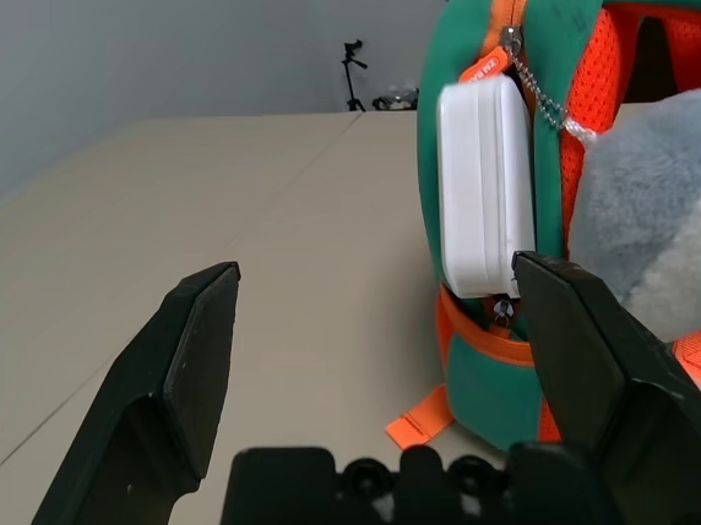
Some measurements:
- Measure the point at <476, 52> to the point at <557, 60>, straight line. Answer in cm. Round it.
- 4 cm
- Taking depth into account, what's the distance between the point at <107, 507> and the point at <454, 269>, in cm? Round it.
- 16 cm
- hey which is further back, the point at <107, 507> or the point at <691, 113>
- the point at <691, 113>
- Give me the depth of the point at <557, 60>. Answer in cm. Round it.
- 19 cm
- In this picture, how far from the camera is the point at <476, 52>, in cm? Round it.
- 22 cm
- What is the direct line distance between the point at <444, 223> and the point at <691, 113>, in cm? Round it.
- 9 cm
- So how much further back is the point at <444, 223> than the point at <651, 382>, then, in cm? Round it.
- 13 cm
